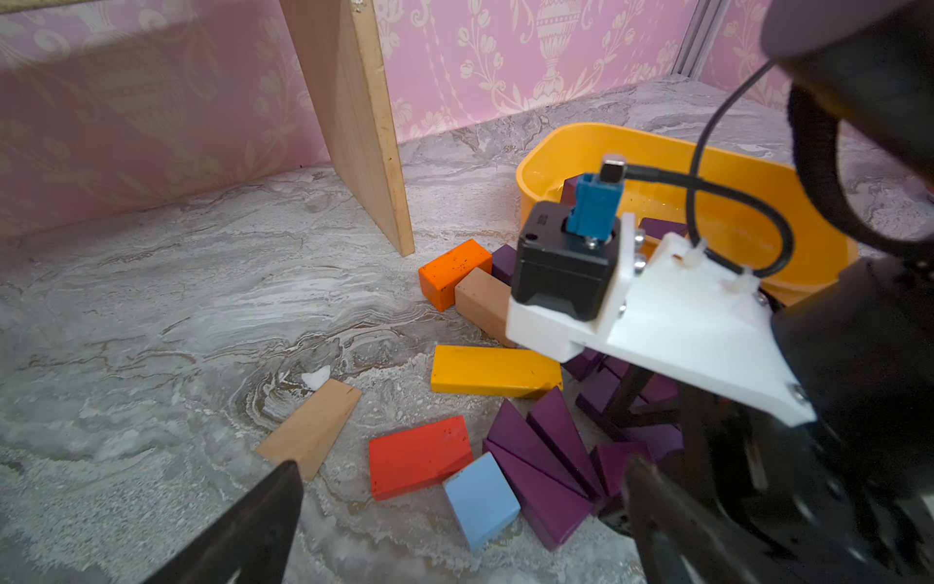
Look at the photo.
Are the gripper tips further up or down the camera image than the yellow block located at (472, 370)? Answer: down
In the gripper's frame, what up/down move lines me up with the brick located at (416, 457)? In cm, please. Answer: down: 8.5 centimetres
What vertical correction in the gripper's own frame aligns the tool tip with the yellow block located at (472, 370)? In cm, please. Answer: down: 6.5 centimetres
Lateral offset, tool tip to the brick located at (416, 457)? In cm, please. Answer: left: 2.8 centimetres
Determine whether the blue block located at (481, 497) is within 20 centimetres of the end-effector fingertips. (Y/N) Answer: Y
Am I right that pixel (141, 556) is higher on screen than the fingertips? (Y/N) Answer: N
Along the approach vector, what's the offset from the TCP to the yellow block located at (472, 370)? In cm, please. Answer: 11.8 centimetres
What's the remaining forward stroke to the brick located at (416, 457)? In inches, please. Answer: 2.7 inches
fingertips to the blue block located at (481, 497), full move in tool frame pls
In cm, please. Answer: right: 0.9 centimetres / down: 7.8 centimetres / forward: 4.2 centimetres
